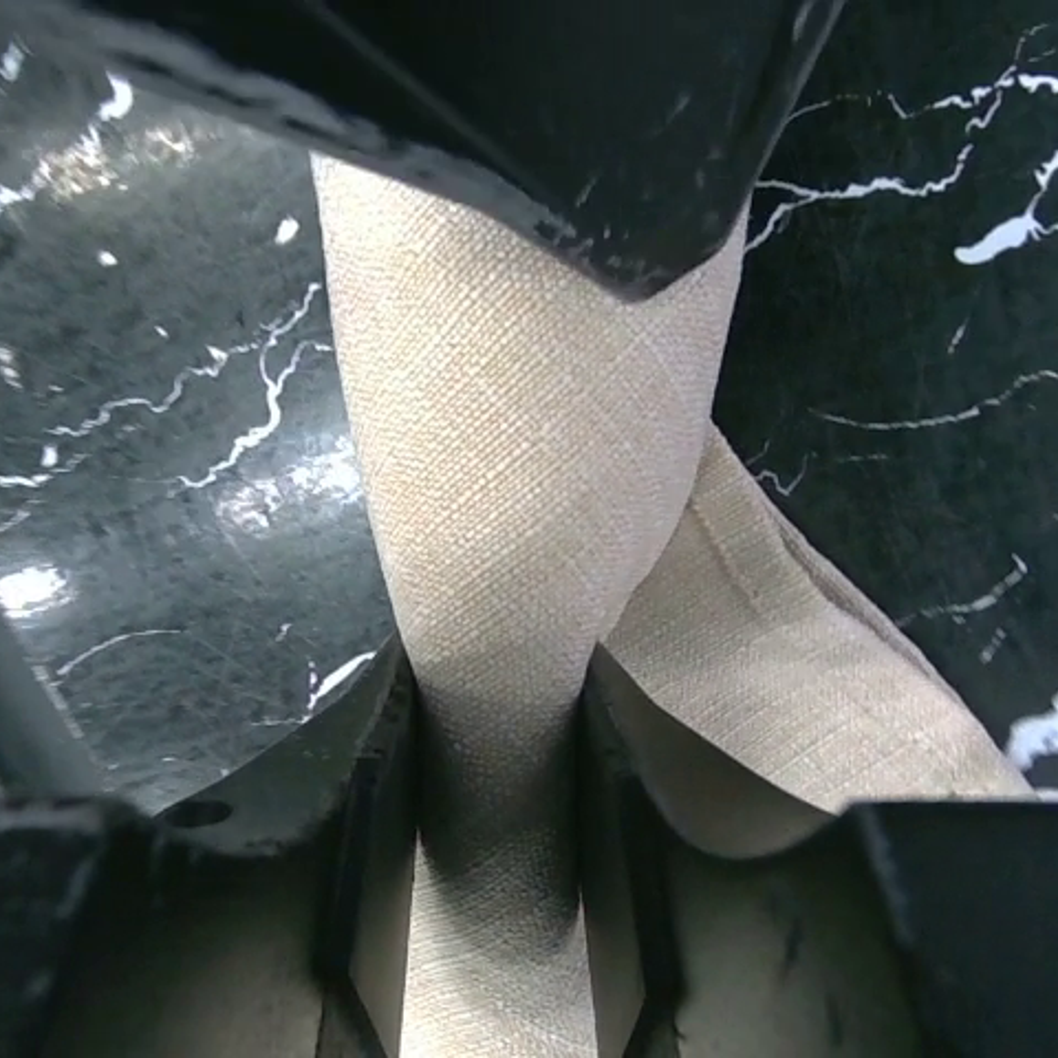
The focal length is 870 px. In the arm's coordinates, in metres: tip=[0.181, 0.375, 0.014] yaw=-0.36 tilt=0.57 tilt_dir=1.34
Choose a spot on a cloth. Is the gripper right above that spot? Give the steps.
Cloth: at (558, 497)
Spot straight below the gripper: (496, 650)
Gap right in the image: about 0.011 m
Gap up in the image: about 0.035 m
Image right, in the arm's axes = (cos(yaw), sin(yaw)) = (cos(-0.36), sin(-0.36)) = (0.936, -0.352)
Image up, in the arm's axes = (-sin(yaw), cos(yaw)) = (0.352, 0.936)
Move = gap right * image right + gap up * image up = 0.011 * (0.936, -0.352) + 0.035 * (0.352, 0.936) = (0.023, 0.029) m
Target = tip + move = (0.181, 0.375) + (0.023, 0.029) = (0.204, 0.404) m
Length of the move = sqrt(0.023^2 + 0.029^2) = 0.037 m
Lined up (within 0.02 m)? 0.037 >= 0.02, so no
